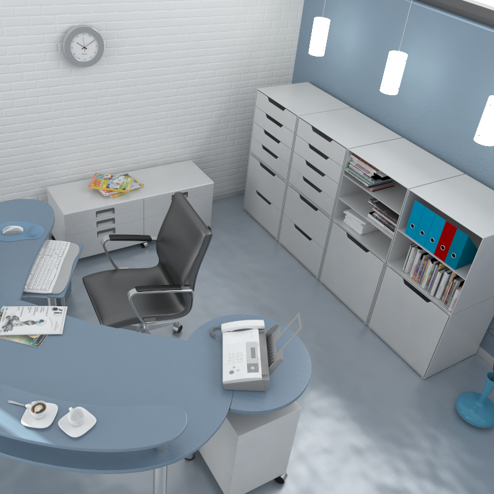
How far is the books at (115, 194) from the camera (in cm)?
440.2
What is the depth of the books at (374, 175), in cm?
389.6
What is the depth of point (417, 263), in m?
3.666
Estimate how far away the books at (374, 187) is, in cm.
393.5
